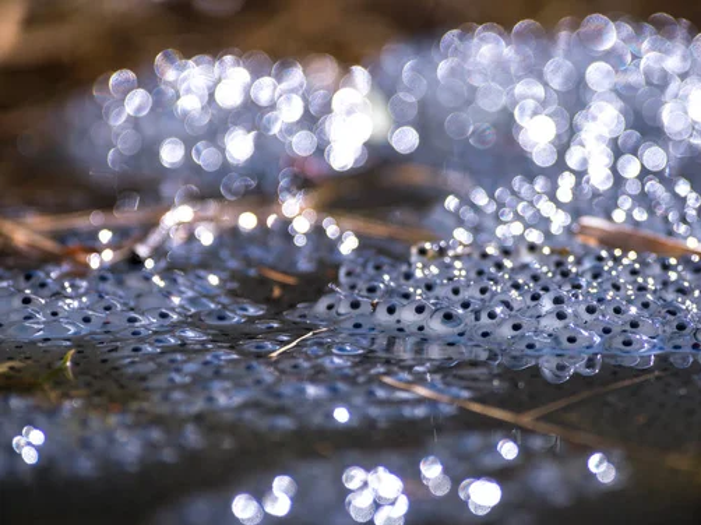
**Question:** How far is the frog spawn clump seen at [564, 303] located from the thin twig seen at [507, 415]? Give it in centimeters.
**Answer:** 5.0

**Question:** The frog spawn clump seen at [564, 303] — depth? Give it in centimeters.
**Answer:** 34.5

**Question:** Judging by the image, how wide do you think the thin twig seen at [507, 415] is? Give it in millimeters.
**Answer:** 2

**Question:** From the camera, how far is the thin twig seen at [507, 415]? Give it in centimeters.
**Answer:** 30.4

